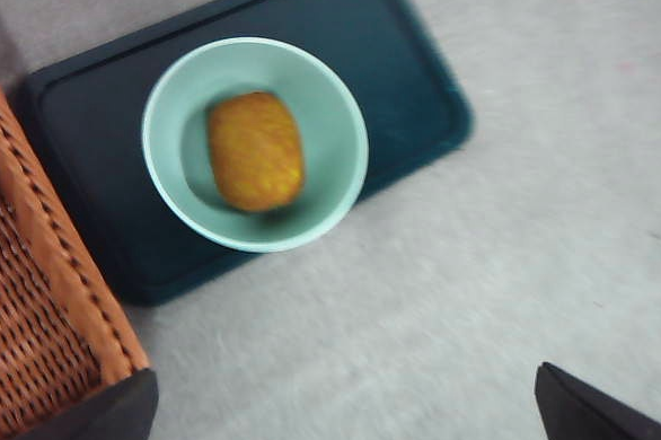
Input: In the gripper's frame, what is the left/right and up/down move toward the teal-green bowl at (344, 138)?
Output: left 0.4 centimetres and up 3.0 centimetres
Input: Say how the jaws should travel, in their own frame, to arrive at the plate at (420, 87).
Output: right 5.1 centimetres, up 5.6 centimetres and forward 28.7 centimetres
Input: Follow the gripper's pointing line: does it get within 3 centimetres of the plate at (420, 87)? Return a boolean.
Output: false
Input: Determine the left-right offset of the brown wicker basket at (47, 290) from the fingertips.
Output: left 17.6 centimetres
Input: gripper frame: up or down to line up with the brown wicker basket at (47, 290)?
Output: down
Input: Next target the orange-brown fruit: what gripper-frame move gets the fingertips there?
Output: left 5.5 centimetres, up 2.4 centimetres and forward 19.6 centimetres
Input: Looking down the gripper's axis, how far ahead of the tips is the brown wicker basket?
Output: 16.9 centimetres
